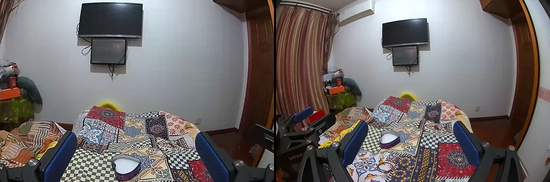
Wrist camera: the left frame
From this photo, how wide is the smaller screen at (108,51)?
~0.4m
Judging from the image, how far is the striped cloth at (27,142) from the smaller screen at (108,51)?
~1.2m
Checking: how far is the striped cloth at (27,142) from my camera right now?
~0.8m
